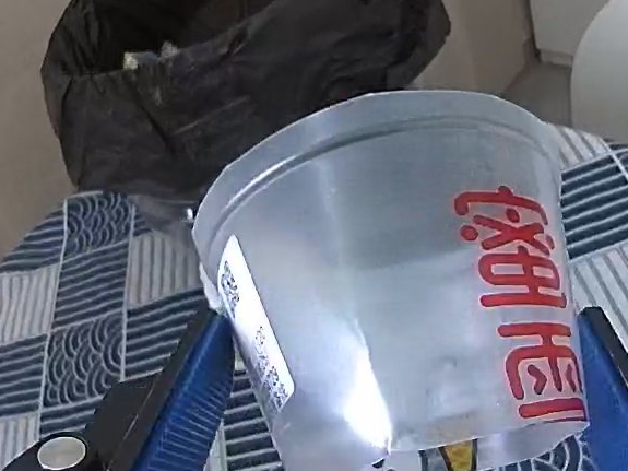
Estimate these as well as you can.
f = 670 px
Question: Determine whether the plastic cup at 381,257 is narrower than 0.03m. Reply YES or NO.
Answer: NO

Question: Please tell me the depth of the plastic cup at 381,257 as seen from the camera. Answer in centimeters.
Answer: Approx. 10.0cm

